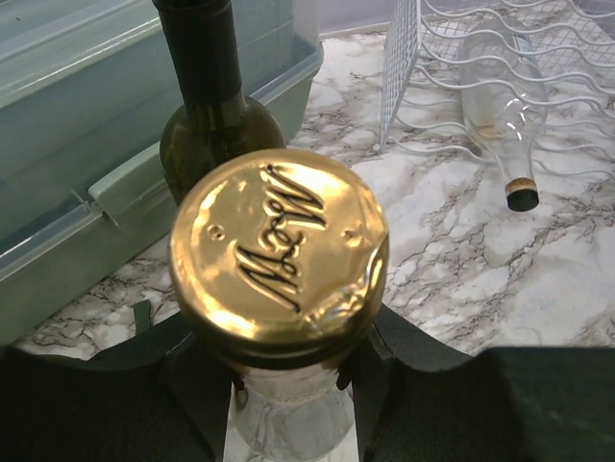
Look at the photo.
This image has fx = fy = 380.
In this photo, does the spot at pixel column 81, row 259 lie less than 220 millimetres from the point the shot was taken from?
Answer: Nope
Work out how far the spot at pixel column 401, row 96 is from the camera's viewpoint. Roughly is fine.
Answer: 384 millimetres.
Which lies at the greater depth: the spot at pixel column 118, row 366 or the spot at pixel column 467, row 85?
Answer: My answer is the spot at pixel column 467, row 85.
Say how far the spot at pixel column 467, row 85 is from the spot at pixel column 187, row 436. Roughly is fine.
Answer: Roughly 468 millimetres.
